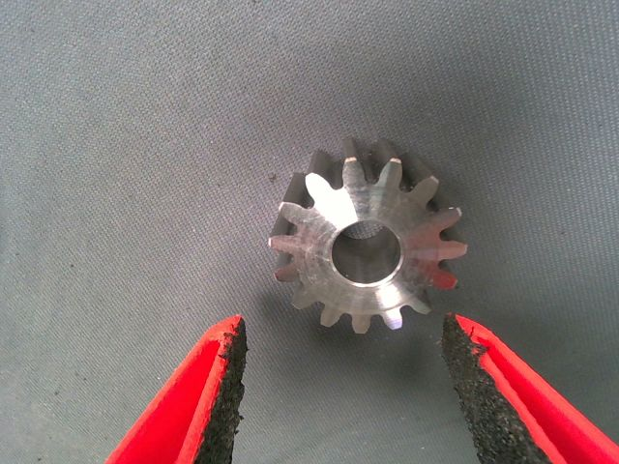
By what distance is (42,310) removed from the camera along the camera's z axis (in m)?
0.12

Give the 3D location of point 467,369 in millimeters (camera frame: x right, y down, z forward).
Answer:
(34, 29, 81)

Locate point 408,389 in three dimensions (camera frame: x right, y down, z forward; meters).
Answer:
(0.033, 0.051, 0.126)

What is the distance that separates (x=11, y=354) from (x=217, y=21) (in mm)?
134

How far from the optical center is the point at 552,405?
0.06m

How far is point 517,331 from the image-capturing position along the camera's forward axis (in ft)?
0.38

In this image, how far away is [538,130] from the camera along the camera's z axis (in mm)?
92

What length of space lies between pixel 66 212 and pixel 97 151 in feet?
0.07

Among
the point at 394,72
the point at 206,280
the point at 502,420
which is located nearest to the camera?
the point at 502,420

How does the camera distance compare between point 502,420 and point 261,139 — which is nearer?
point 502,420

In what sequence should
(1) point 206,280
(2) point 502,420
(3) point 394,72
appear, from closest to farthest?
(2) point 502,420
(3) point 394,72
(1) point 206,280

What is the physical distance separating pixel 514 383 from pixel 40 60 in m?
0.13

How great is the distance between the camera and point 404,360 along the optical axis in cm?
12.1

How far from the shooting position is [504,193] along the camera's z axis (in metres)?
0.10

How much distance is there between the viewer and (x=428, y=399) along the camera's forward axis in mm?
128

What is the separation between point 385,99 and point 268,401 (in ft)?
0.35

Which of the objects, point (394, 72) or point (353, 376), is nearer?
point (394, 72)

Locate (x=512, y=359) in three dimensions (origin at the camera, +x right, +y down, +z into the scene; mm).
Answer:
(40, 24, 74)

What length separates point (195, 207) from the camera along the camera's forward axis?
4.14 inches

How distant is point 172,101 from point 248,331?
72 mm

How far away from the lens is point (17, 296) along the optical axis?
12.1cm

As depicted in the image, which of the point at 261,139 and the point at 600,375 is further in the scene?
the point at 600,375

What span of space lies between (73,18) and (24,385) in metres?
0.13
